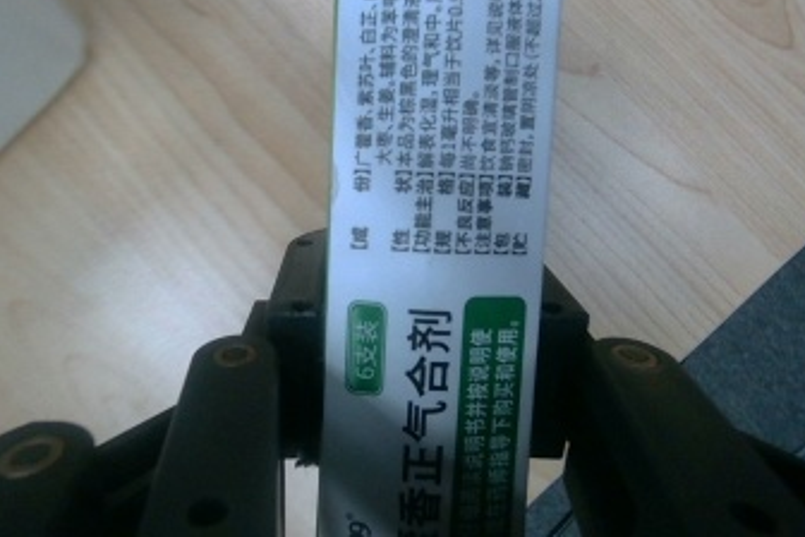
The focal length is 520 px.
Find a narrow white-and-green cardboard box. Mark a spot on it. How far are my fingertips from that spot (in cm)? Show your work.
Where the fingertips would meet: at (392, 279), depth ≈ 11.2 cm
Narrow white-and-green cardboard box: at (449, 25), depth ≈ 6.8 cm
Ahead = object depth - fingertip depth = 6.8 - 11.2 = -4.4 cm
Right of the fingertips ≈ 0.4 cm
Down from the fingertips ≈ -3.6 cm
Straight-line distance = sqrt(ahead^2 + right^2 + down^2) = sqrt((-4.4)^2 + 0.4^2 + (-3.6)^2) = 5.7 cm
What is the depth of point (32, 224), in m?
0.198
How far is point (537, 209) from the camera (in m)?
0.070
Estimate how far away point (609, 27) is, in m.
0.200
